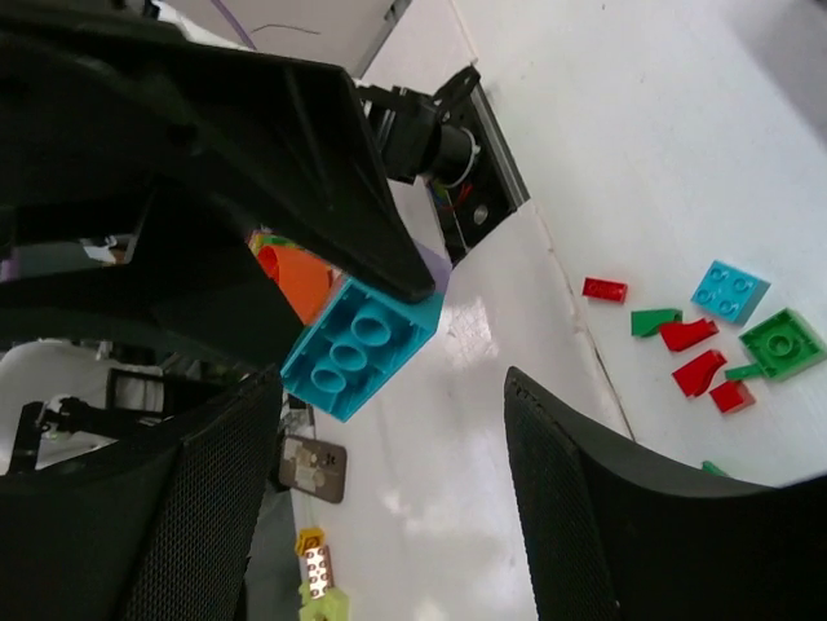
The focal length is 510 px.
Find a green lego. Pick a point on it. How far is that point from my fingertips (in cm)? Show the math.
Where the fingertips would meet: at (392, 374), depth ≈ 14.9 cm
Green lego: at (782, 343), depth ≈ 30.5 cm
Ahead = object depth - fingertip depth = 30.5 - 14.9 = 15.6 cm
Right of the fingertips ≈ 23.1 cm
Down from the fingertips ≈ -0.1 cm
Distance = √(ahead² + right² + down²) = √(15.6² + 23.1² + (-0.1)²) = 27.9 cm
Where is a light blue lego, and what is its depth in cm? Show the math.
Position in the image: (728, 294)
Edge pixels: (718, 316), (741, 271)
Size in the image = √((741 - 718)² + (316 - 271)²) = 51 px
True size ≈ 3.2 cm
Depth = focal length × true size / size in the image = 510 × 3.2 / 51 = 32.0 cm
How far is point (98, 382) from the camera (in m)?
1.880
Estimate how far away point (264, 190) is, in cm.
13.4
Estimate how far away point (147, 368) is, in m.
2.171
